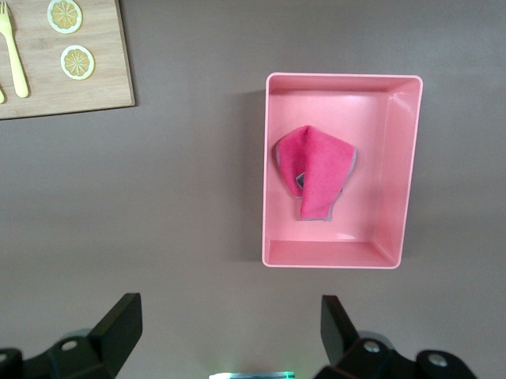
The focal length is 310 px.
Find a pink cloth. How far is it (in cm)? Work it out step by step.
Pixel: (315, 161)
Opposite edges: (276, 159), (342, 187)
Span in pixels = √((342 − 276)² + (187 − 159)²) = 72 px
Physical span ≈ 13.4 cm
Depth = focal length × physical span ÷ span in pixels = 310 × 13.4 ÷ 72 = 57.7 cm
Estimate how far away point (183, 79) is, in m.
0.565
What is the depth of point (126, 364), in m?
0.695
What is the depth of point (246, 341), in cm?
67.8
